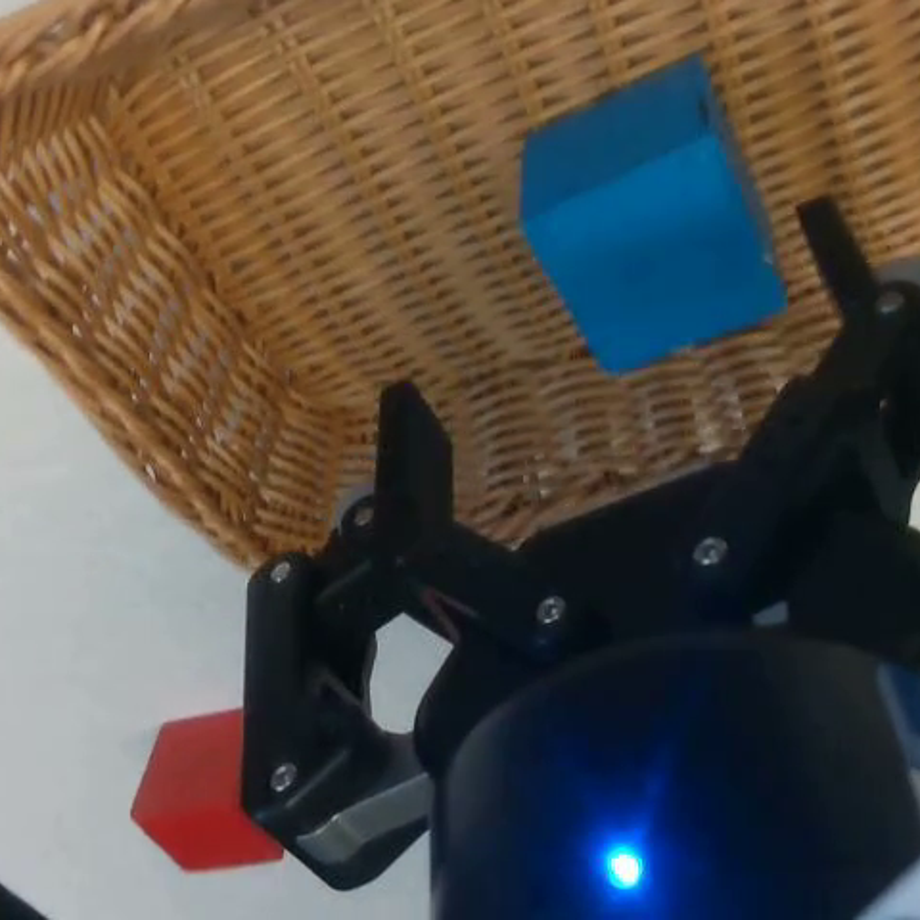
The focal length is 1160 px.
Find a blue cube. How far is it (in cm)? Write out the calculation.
Location: (652, 213)
Endpoints: (596, 105), (693, 346)
Span in the image = √((693 - 596)² + (346 - 105)²) = 260 px
Real span ≈ 6.7 cm
Distance = focal length · real span / span in the image = 1160 · 6.7 / 260 = 29.9 cm
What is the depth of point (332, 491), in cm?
38.3
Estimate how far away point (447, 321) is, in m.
0.357
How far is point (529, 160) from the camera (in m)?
0.302
